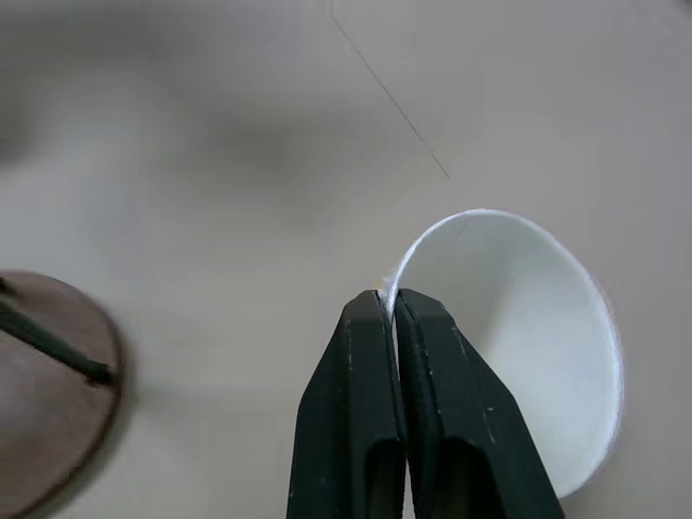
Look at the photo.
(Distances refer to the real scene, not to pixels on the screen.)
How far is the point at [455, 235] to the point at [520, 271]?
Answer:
23 millimeters
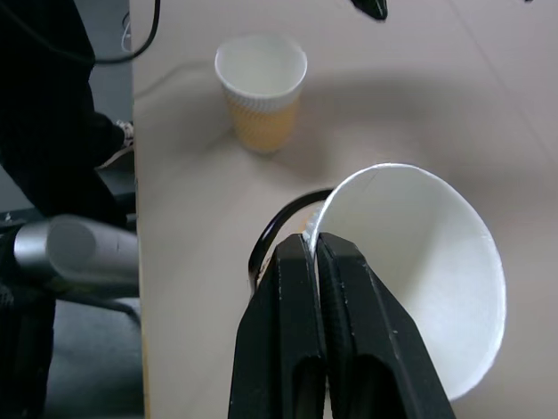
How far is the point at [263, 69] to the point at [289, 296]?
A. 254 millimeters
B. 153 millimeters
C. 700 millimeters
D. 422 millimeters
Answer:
A.
